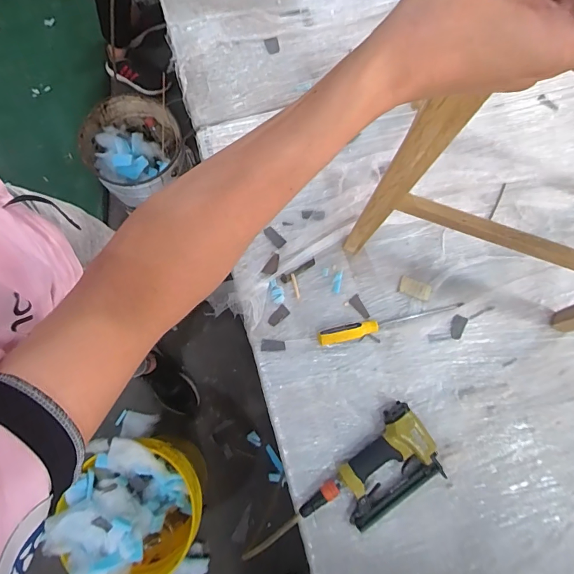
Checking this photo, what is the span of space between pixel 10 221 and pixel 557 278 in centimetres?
90.5

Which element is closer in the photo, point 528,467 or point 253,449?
point 528,467

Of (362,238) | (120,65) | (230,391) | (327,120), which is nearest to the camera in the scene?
(327,120)

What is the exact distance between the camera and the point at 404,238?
0.79 metres

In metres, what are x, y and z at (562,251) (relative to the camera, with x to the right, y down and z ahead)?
(0.376, -0.048, 0.552)

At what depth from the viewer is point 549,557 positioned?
723 mm

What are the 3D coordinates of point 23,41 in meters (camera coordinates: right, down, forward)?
(-1.046, -0.971, 1.524)

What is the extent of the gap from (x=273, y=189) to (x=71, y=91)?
1665 mm

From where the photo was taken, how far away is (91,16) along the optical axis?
154.4cm

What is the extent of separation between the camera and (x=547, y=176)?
0.82 metres

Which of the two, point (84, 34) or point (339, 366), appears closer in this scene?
point (339, 366)

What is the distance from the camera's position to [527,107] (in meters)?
0.86

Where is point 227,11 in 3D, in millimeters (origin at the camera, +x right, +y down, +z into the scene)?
(-134, -616, 877)

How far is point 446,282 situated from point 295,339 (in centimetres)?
31.7

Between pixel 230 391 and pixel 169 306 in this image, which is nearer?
pixel 169 306

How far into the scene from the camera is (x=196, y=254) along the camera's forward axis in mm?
265

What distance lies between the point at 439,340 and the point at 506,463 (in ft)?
0.80

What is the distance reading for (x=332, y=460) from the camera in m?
0.71

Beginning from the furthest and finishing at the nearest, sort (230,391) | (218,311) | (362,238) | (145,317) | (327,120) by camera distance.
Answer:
1. (230,391)
2. (218,311)
3. (362,238)
4. (145,317)
5. (327,120)

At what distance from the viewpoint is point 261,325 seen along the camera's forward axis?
75.7 centimetres

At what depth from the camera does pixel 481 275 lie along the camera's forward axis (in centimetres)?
78.0

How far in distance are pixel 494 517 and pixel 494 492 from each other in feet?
0.14

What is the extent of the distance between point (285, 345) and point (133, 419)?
0.78 meters
